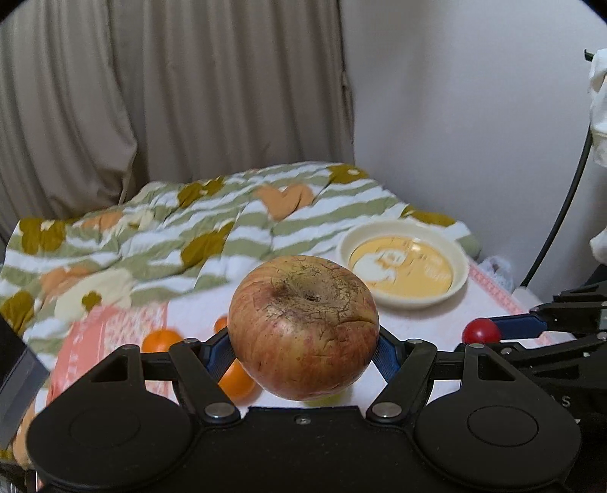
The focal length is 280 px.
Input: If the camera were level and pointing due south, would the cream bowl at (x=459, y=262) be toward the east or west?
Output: West
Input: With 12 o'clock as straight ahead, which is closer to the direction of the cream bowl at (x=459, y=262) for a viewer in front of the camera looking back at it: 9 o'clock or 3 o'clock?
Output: 9 o'clock
